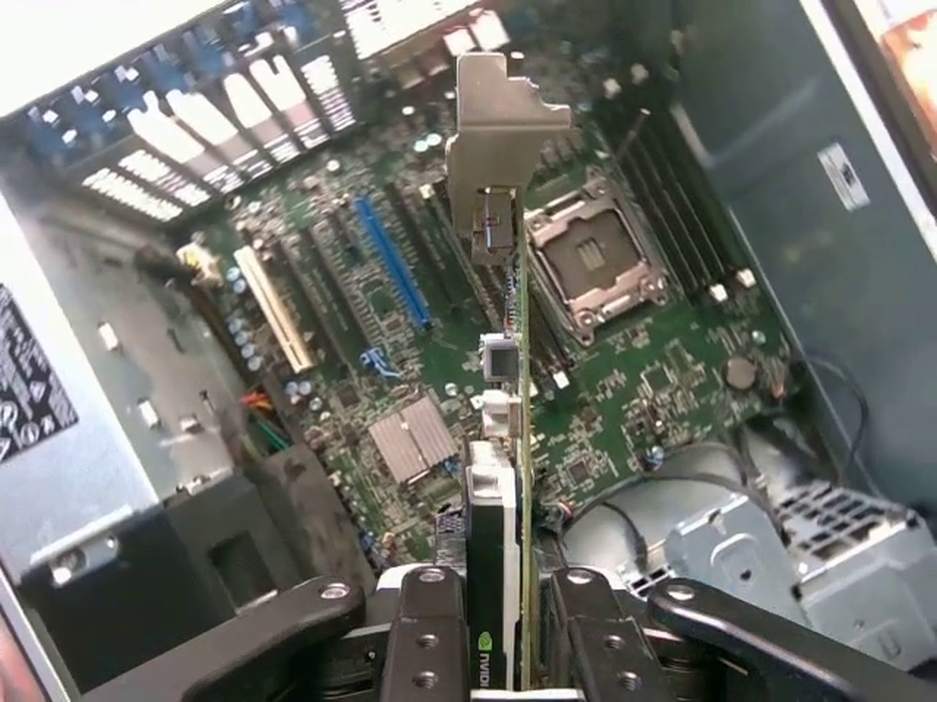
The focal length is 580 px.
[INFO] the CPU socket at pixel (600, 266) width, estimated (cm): 7.8
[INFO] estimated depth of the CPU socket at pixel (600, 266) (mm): 373
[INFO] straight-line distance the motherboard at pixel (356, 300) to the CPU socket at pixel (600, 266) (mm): 160
